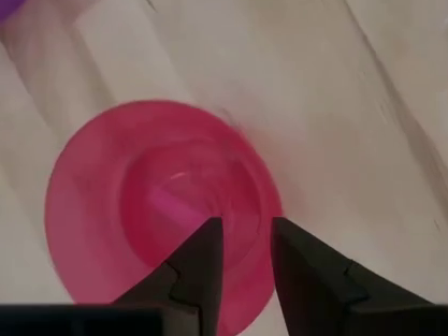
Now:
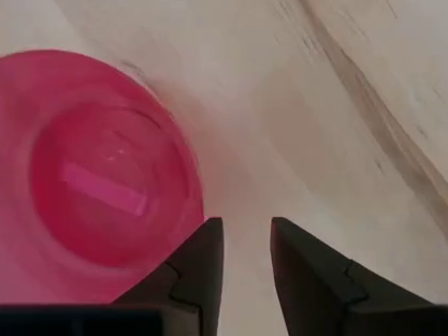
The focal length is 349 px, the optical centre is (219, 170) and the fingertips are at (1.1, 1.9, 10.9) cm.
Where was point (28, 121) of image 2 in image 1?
[127, 155]
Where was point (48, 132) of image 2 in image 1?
[140, 163]
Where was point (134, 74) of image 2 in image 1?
[224, 116]
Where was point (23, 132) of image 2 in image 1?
[120, 163]
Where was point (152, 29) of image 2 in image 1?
[246, 82]
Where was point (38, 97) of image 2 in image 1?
[138, 136]
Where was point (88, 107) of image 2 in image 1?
[179, 144]
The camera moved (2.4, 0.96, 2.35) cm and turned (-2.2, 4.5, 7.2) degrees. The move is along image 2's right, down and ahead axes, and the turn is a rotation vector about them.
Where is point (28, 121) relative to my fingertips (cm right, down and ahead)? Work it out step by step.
Match in image 1: (127, 155)
Lens distortion: small
Without the rotation = (127, 155) rotated by (2.2, -4.5, -7.2) degrees = (95, 155)
Disparity in x = 95 − 28 = 67 px
Pixels from centre = 95 − 219 = -124 px
Depth = (focal length × move right − pixels from centre × move ahead) ÷ disparity = (349 × 2.4 − (-124) × 2.35) ÷ 67 = (837.6 − (-291.4)) ÷ 67 = 1129 ÷ 67 = 16.9 cm
Right of the camera = (x − centre x) × depth ÷ focal length = (28 − 219) × 16.9 ÷ 349 = -9.2 cm
Down from the camera = (y − centre y) × depth ÷ focal length = (121 − 170) × 16.9 ÷ 349 = -2.4 cm
Offset = (right, down, depth) − fingertips = (-9.2, -2.4, 16.9) − (1.1, 1.9, 10.9) = (-10.3, -4.3, 6.0) cm
Between the fingers? no
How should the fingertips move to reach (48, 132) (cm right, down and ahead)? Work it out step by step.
Match in image 1: (140, 163)
Lens distortion: small
Without the rotation = (140, 163) rotated by (2.2, -4.5, -7.2) degrees = (109, 161)
Disparity in x = 109 − 48 = 61 px
Pixels from centre = 109 − 219 = -110 px
Depth = (focal length × move right − pixels from centre × move ahead) ÷ disparity = (349 × 2.4 − (-110) × 2.35) ÷ 61 = (837.6 − (-258.5)) ÷ 61 = 1096.1 ÷ 61 = 18.0 cm
Right of the camera = (x − centre x) × depth ÷ focal length = (48 − 219) × 18.0 ÷ 349 = -8.8 cm
Down from the camera = (y − centre y) × depth ÷ focal length = (132 − 170) × 18.0 ÷ 349 = -2.0 cm
Offset = (right, down, depth) − fingertips = (-8.8, -2.0, 18.0) − (1.1, 1.9, 10.9) = (-9.9, -3.9, 7.1) cm
Between the fingers? no
